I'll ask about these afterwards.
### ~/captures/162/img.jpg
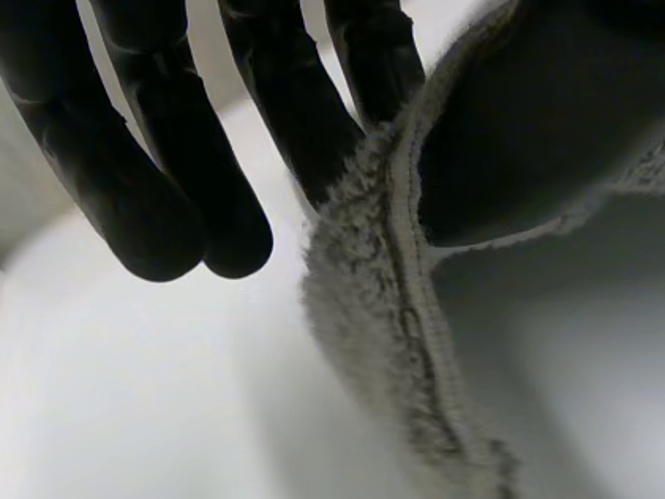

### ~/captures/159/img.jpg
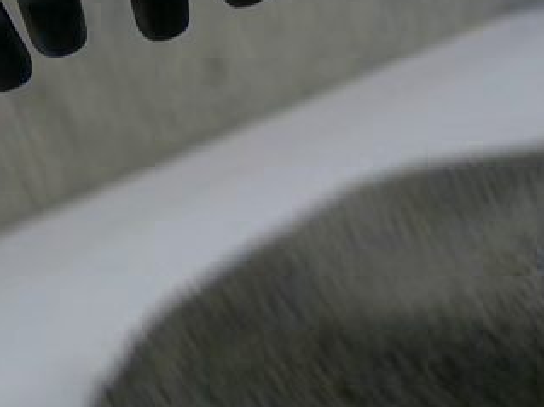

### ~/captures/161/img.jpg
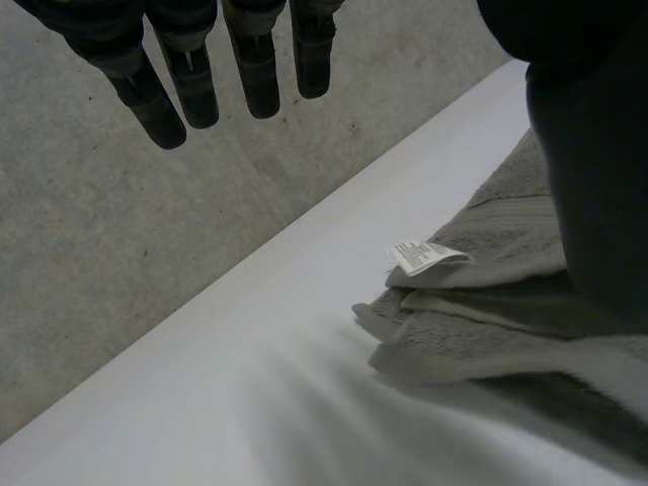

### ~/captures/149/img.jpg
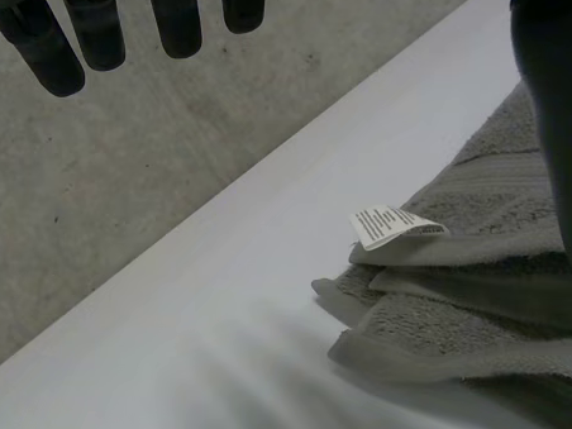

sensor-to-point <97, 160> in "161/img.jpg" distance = 56.5cm
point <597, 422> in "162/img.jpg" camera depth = 20.9cm
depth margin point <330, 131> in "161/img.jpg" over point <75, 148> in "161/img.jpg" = 17.3cm
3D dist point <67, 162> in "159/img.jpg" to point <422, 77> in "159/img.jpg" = 38.5cm
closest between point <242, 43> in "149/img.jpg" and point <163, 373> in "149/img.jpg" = point <163, 373> in "149/img.jpg"
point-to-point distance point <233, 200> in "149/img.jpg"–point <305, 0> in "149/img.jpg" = 32.9cm
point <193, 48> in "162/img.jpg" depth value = 56.7cm
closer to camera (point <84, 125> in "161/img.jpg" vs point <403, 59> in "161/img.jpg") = point <84, 125> in "161/img.jpg"
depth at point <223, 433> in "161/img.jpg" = 30.1cm
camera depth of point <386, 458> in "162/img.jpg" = 24.0cm
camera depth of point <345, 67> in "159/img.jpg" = 79.4cm
